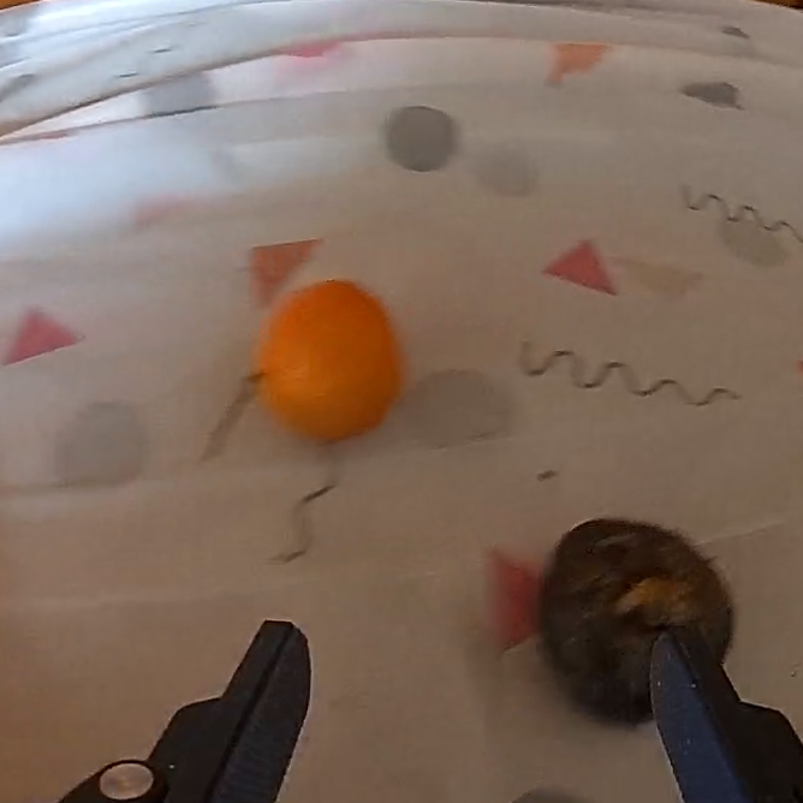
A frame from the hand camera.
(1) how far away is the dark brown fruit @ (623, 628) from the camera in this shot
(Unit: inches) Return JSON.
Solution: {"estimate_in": 6.0}
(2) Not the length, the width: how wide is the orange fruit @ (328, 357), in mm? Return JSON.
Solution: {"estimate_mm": 37}
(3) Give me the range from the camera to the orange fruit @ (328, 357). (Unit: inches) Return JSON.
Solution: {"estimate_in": 6.9}
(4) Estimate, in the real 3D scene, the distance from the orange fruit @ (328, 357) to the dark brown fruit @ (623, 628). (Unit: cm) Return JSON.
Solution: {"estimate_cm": 9.3}
